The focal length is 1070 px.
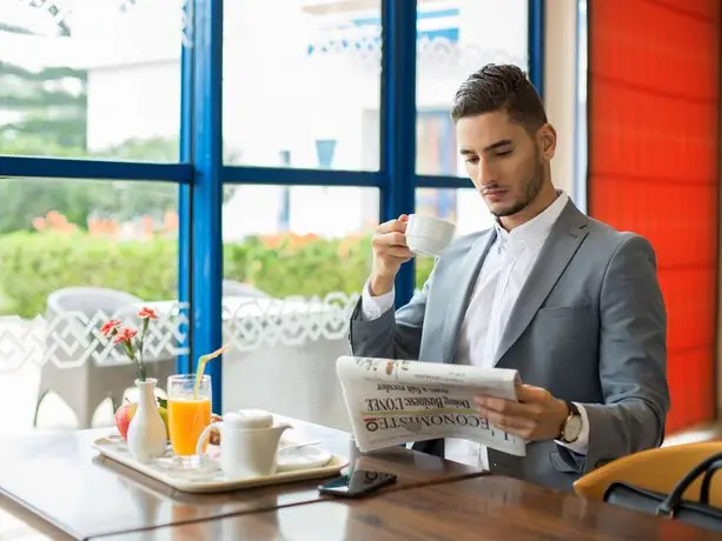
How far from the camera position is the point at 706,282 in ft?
16.7

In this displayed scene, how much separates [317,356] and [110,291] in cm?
78

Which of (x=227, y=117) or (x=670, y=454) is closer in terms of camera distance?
(x=670, y=454)

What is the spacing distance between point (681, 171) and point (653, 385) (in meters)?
3.11

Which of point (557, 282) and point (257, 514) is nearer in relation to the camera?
point (257, 514)

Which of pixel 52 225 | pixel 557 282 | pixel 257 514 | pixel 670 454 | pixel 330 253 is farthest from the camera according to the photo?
pixel 330 253

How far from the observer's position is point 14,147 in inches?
107

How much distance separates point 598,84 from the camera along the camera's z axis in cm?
433

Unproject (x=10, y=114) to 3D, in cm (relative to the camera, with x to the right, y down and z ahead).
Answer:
(-89, -39, 270)

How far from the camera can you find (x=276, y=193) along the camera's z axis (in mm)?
3281

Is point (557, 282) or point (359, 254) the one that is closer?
point (557, 282)

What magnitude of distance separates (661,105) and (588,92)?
24.6 inches

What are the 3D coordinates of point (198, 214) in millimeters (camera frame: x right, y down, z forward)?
(-466, -160, 3072)

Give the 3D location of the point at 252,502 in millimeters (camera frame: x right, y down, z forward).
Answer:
(-159, 342, 1576)

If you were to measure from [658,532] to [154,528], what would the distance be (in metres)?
0.67

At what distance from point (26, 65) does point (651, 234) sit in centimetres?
288

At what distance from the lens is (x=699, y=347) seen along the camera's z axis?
504cm

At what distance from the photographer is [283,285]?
3.31 meters

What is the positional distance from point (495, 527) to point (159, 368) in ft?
5.78

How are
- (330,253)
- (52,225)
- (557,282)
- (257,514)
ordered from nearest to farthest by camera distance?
(257,514)
(557,282)
(52,225)
(330,253)

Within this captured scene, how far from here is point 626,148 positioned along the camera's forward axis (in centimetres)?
450

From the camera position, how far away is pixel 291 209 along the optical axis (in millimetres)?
3328

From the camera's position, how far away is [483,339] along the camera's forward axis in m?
2.23
